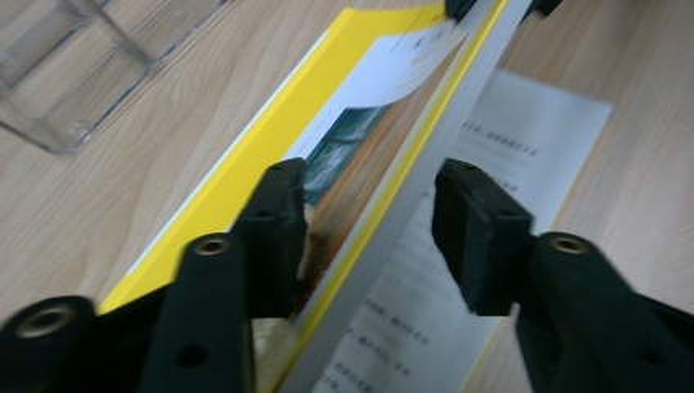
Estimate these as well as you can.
**Question:** distance pixel x=608, y=17 and the book at x=385, y=74
[cm]
**Answer:** 11.9

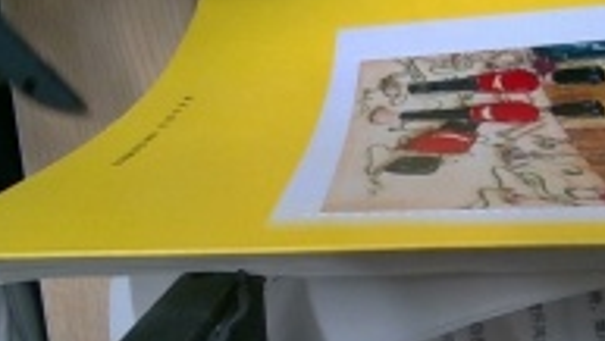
**Question:** distance pixel x=308, y=39 and the book at x=230, y=104
[cm]
**Answer:** 3.8

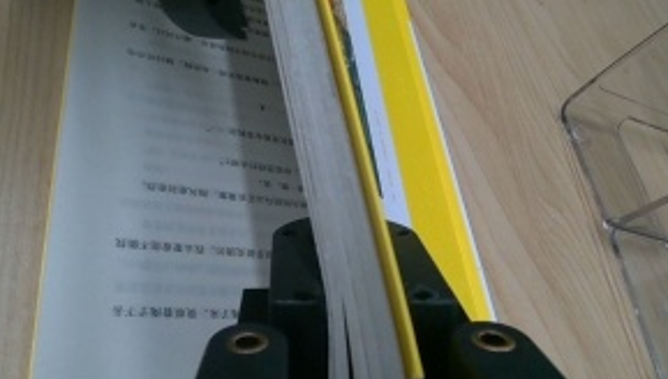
**Question:** distance pixel x=590, y=24 and the white printed page at x=167, y=179
[cm]
**Answer:** 34.3

